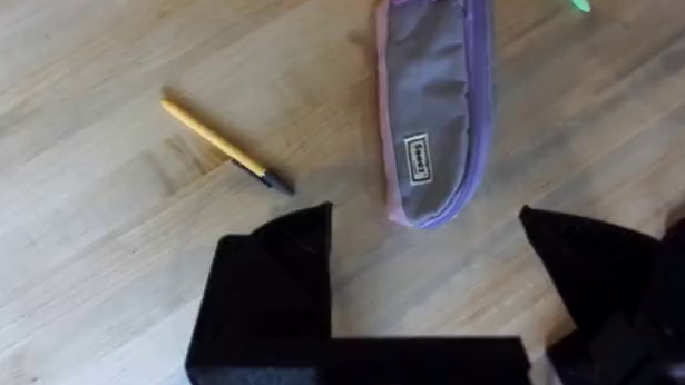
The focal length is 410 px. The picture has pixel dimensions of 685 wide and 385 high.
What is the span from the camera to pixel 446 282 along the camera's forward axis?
1.284 feet

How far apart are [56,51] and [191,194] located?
0.177 m

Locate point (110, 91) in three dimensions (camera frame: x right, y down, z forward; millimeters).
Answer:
(-211, -92, 367)

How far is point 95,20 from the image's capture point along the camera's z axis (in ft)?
1.216

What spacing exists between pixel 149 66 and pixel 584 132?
42.8 cm

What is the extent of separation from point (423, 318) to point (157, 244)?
25.7 centimetres

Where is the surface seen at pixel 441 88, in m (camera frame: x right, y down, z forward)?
(0.078, -0.082, 0.324)

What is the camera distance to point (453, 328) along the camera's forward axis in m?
0.390

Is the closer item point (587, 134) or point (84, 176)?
point (84, 176)

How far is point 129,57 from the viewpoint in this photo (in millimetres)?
371

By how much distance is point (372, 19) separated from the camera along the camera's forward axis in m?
0.399

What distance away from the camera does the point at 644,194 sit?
41.9cm

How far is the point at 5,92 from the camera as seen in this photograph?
357mm

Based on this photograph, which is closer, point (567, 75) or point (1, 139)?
point (1, 139)

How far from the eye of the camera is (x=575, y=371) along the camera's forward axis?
0.376m

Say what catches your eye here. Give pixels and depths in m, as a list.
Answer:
- yellow pen [223, 145]: 0.365 m

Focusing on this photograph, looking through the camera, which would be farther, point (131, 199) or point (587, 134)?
point (587, 134)

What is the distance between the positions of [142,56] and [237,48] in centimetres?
8.7
